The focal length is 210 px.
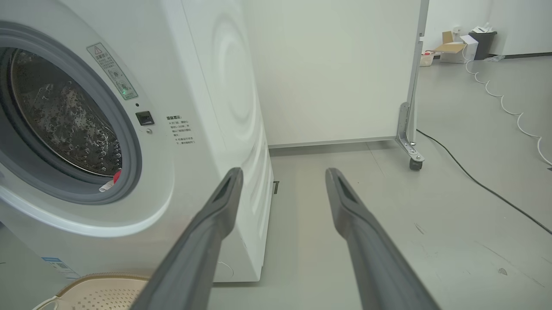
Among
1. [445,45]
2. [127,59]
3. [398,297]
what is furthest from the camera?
[445,45]

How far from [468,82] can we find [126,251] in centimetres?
256.3

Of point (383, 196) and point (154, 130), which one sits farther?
point (383, 196)

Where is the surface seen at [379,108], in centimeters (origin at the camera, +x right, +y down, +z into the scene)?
(43.5, -25.4, 86.8)

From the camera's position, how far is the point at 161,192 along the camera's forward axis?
0.39m

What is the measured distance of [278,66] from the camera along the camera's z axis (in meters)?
0.81

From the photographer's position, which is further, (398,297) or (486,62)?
(486,62)

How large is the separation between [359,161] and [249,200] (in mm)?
646

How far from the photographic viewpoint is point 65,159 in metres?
0.49

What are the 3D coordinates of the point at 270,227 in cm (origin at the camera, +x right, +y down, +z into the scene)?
(-1.1, 19.4, 70.9)

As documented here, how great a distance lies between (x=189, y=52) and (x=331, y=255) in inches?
22.65

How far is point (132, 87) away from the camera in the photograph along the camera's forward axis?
0.969 ft

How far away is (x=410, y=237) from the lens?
0.60 m

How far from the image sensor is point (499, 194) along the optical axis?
66.4cm

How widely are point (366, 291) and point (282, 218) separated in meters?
0.69

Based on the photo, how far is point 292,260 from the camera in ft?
1.96

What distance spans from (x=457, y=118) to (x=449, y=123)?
10.0 centimetres

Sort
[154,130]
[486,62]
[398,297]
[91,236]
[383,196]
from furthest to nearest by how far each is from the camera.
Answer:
1. [486,62]
2. [383,196]
3. [91,236]
4. [154,130]
5. [398,297]

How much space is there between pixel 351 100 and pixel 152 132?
2.508ft

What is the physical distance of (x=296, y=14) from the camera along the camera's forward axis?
72.0 centimetres

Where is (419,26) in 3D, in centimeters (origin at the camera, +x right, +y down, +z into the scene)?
(50.6, -49.7, 71.2)

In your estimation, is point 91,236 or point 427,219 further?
point 427,219

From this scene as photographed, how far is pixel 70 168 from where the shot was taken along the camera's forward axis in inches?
18.80
